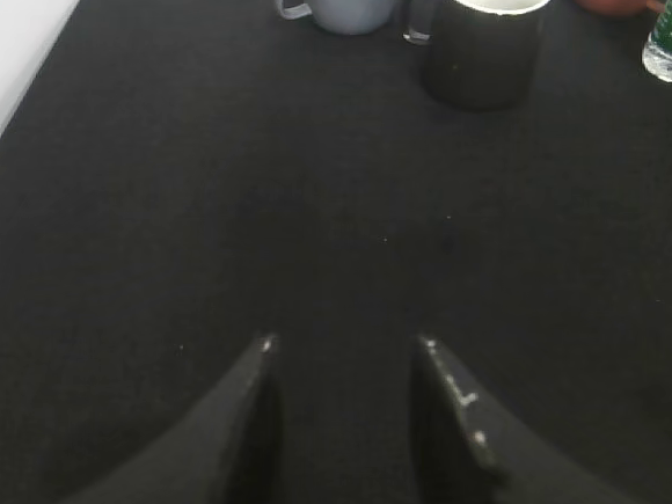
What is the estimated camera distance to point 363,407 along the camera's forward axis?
289 millimetres

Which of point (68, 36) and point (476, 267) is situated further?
point (68, 36)

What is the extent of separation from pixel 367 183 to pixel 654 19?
0.352m

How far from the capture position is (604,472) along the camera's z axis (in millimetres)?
272

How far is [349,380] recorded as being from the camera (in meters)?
0.298

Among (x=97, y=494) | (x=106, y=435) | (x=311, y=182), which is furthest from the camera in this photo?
(x=311, y=182)

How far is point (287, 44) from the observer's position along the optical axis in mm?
496

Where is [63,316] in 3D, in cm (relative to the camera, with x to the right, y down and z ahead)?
(-15.2, 3.6, 32.0)

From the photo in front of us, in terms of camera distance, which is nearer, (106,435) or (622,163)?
(106,435)

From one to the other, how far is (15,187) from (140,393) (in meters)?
0.187

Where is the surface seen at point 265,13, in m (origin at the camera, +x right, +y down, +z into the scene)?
(-0.066, -0.224, 0.528)

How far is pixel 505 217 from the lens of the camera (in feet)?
1.213

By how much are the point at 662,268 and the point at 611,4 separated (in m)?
0.304

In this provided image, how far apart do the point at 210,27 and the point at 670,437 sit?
1.515 ft

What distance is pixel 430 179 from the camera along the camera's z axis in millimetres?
391

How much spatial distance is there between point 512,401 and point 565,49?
34.1cm

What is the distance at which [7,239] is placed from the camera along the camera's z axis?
354 millimetres

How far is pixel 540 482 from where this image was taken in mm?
70

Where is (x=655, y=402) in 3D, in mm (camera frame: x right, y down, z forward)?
(159, 75, 292)

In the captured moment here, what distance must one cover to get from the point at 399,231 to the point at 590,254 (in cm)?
11.6

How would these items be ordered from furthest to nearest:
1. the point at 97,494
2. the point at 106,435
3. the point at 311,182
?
1. the point at 311,182
2. the point at 106,435
3. the point at 97,494

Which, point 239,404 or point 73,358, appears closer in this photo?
point 239,404

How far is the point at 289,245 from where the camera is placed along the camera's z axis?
0.353 metres
